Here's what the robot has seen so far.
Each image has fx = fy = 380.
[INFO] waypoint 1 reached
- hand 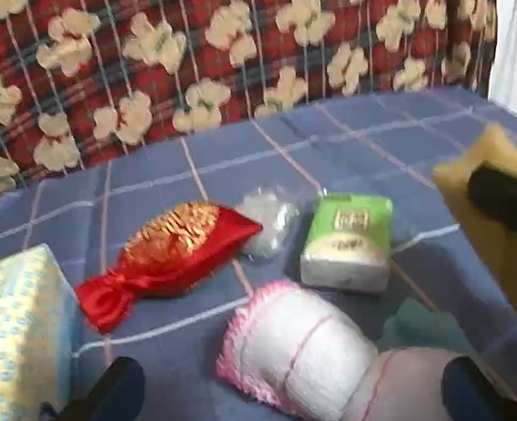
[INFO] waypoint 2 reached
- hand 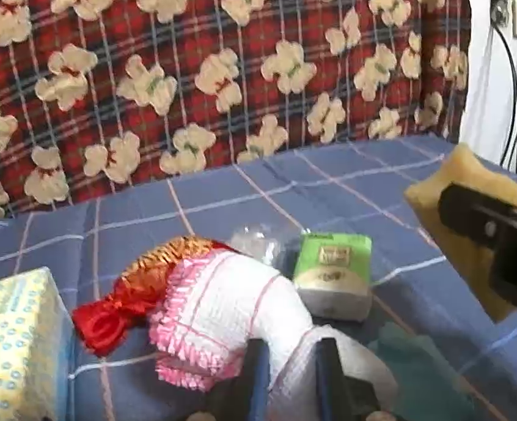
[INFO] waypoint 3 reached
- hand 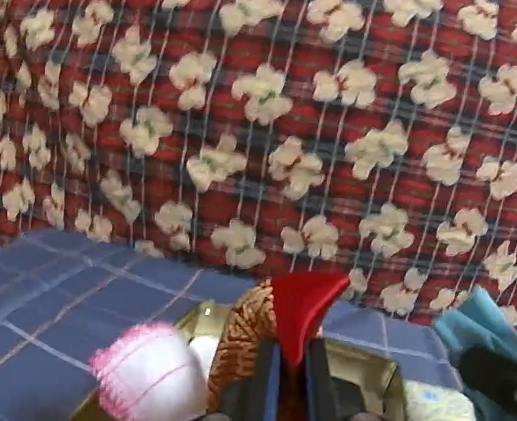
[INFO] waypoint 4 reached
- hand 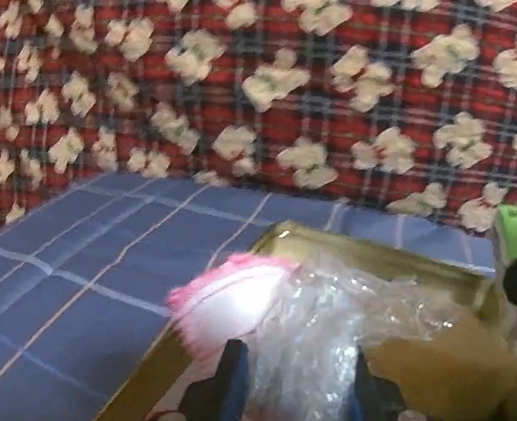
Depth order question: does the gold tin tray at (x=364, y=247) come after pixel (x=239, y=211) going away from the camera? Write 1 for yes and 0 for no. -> 0
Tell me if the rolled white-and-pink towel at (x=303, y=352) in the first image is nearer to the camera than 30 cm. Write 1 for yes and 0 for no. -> 1
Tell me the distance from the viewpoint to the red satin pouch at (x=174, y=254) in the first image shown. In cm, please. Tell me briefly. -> Estimated at 21 cm.
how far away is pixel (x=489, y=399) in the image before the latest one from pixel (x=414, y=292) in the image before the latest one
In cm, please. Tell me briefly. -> Roughly 41 cm.
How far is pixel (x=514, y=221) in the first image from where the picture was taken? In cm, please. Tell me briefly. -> 10 cm from the camera.
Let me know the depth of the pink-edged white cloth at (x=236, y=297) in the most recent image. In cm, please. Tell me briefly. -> Somewhere near 13 cm.
